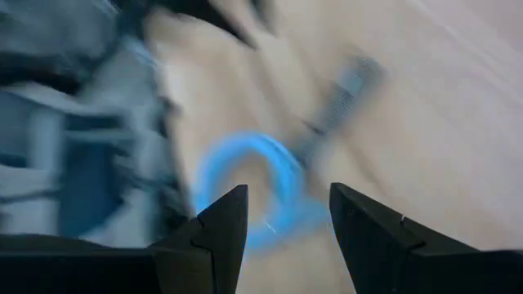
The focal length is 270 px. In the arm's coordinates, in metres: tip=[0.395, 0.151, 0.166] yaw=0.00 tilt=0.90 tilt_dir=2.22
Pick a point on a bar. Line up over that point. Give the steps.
Bar: pixel (343, 93)
Spot straight below the gripper: (387, 215)
Offset right in the image ≈ -0.020 m
Offset up in the image ≈ 0.117 m
Image right, in the arm's axes = (cos(yaw), sin(yaw)) = (cos(0.00), sin(0.00)) = (1.000, 0.000)
Image up, in the arm's axes = (-sin(yaw), cos(yaw)) = (0.000, 1.000)
Move = offset right · image right + offset up · image up = -0.020 · (1.000, 0.000) + 0.117 · (0.000, 1.000) = (-0.020, 0.117) m
Target = tip + move = (0.395, 0.151) + (-0.020, 0.117) = (0.375, 0.268) m
Distance to move = √((-0.020)² + 0.117²) = 0.119 m
Lined up before the move (within 0.02 m)? 0.119 ≥ 0.02, so no
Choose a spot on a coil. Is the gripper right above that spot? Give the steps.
Coil: pixel (287, 177)
Spot straight below the gripper: (387, 215)
Offset right in the image ≈ -0.081 m
Offset up in the image ≈ 0.038 m
Image right, in the arm's axes = (cos(yaw), sin(yaw)) = (cos(0.00), sin(0.00)) = (1.000, 0.000)
Image up, in the arm's axes = (-sin(yaw), cos(yaw)) = (0.000, 1.000)
Move = offset right · image right + offset up · image up = -0.081 · (1.000, 0.000) + 0.038 · (0.000, 1.000) = (-0.081, 0.038) m
Target = tip + move = (0.395, 0.151) + (-0.081, 0.038) = (0.314, 0.189) m
Distance to move = √((-0.081)² + 0.038²) = 0.089 m
Lined up (within 0.02 m)? 0.089 ≥ 0.02, so no
